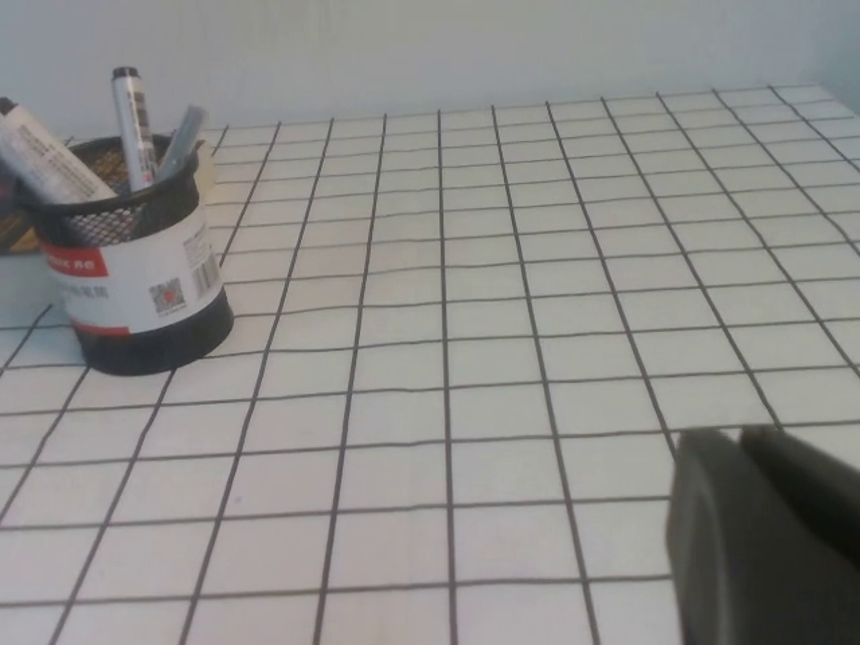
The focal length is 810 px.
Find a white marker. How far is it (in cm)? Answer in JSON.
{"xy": [129, 97], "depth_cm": 39.6}
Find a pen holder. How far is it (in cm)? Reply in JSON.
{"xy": [132, 262], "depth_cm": 39.7}
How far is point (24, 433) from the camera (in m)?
0.40
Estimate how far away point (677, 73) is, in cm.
70.2
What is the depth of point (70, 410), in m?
0.41
